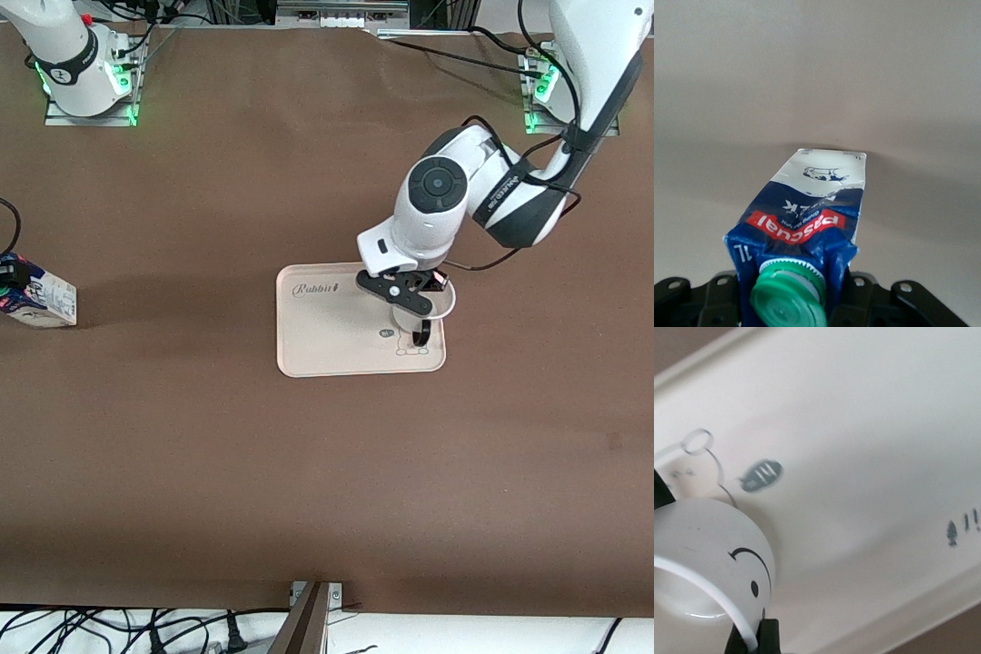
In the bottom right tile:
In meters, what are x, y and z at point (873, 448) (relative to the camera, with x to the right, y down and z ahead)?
(0.034, -0.026, 0.233)

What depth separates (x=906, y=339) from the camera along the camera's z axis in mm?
228

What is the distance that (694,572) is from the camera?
119 mm

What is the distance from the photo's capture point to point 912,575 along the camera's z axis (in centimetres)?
24.7

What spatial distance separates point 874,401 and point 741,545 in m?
0.13

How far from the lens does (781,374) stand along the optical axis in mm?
220

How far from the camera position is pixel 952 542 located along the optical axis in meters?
0.25

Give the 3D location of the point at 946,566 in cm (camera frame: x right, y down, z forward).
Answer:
(8.6, 5.2, 25.0)

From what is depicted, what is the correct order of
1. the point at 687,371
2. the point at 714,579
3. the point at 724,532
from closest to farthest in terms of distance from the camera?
the point at 714,579
the point at 724,532
the point at 687,371

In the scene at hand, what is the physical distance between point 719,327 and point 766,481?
0.317 feet

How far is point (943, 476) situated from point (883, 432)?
0.160 feet

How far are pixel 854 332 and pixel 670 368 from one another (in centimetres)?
11.3

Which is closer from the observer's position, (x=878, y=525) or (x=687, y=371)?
(x=687, y=371)

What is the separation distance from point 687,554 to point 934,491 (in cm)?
17.1

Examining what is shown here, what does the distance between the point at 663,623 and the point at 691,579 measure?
0.292 ft

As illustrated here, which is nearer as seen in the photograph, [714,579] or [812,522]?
[714,579]

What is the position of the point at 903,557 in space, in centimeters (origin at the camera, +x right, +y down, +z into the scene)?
(5.7, 4.5, 24.4)

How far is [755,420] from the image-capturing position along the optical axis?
22.1 centimetres

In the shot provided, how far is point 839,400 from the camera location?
0.23 metres

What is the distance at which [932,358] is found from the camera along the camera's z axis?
231 mm

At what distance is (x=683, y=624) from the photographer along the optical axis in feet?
0.64

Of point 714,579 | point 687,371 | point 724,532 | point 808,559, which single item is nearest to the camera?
point 714,579

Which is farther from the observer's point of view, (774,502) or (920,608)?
(920,608)
